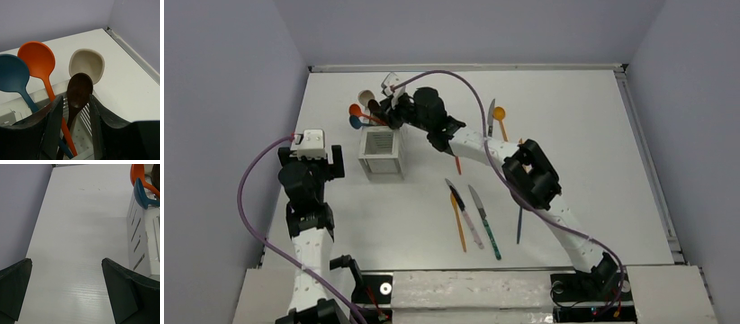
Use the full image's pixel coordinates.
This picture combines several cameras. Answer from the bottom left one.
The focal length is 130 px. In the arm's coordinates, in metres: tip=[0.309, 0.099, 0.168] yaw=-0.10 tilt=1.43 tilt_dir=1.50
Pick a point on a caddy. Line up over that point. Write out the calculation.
Caddy: at (140, 240)
Going straight down, the gripper lands at: (83, 289)
Offset right in the image ~ 0.104 m
Offset up in the image ~ 0.046 m
Image right, in the arm's axes = (cos(yaw), sin(yaw)) = (cos(-0.10), sin(-0.10)) = (0.995, -0.100)
Image up, in the arm's axes = (-sin(yaw), cos(yaw)) = (0.100, 0.995)
Move = offset right * image right + offset up * image up = 0.104 * (0.995, -0.100) + 0.046 * (0.100, 0.995) = (0.108, 0.035) m
Goal = tip + move = (0.309, 0.099) + (0.108, 0.035) = (0.417, 0.134) m
Length of the move = sqrt(0.108**2 + 0.035**2) = 0.114 m
Lined up before moving (within 0.02 m)? 0.114 >= 0.02, so no
